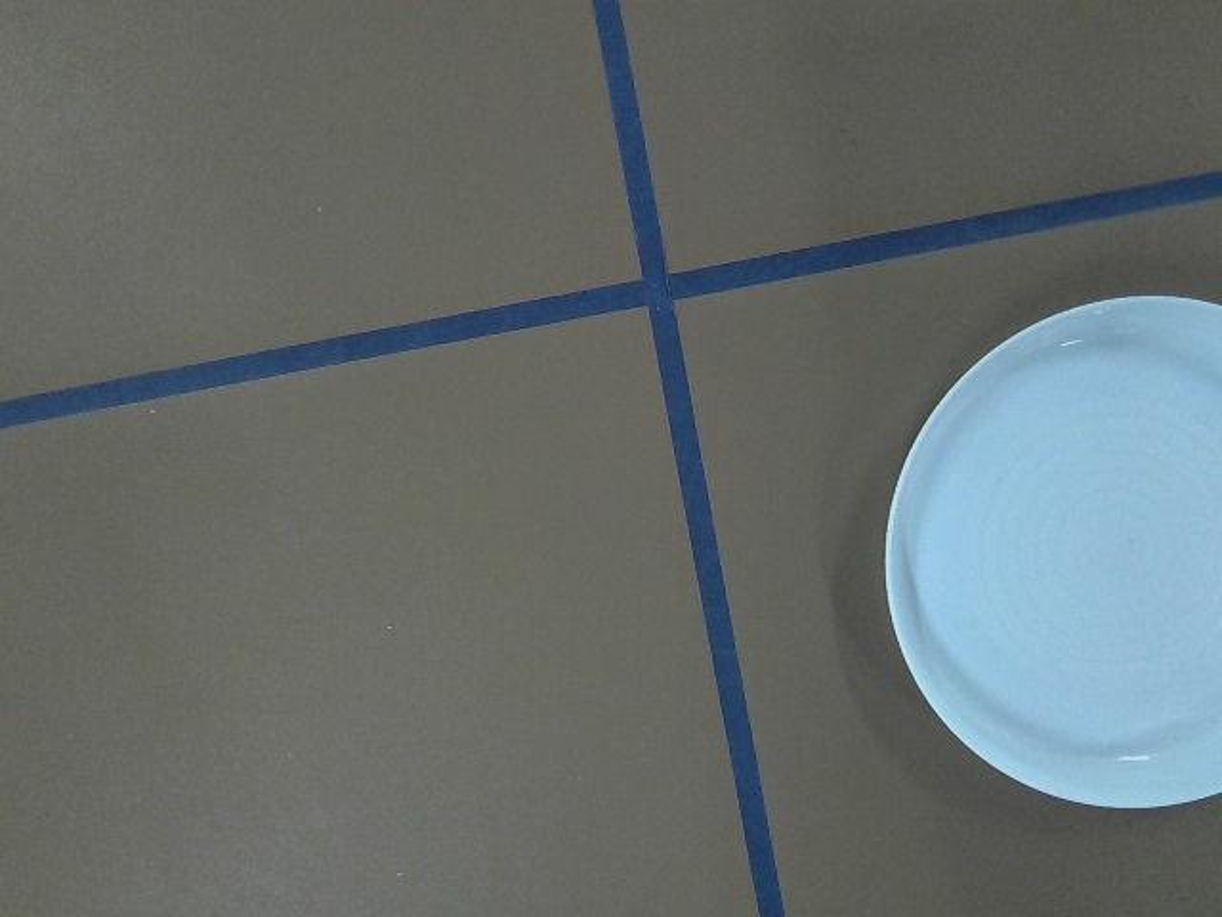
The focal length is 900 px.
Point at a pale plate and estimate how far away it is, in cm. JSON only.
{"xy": [1068, 556], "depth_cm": 34.2}
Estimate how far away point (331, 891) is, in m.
0.358
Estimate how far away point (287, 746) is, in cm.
35.5
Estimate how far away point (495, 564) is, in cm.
34.8
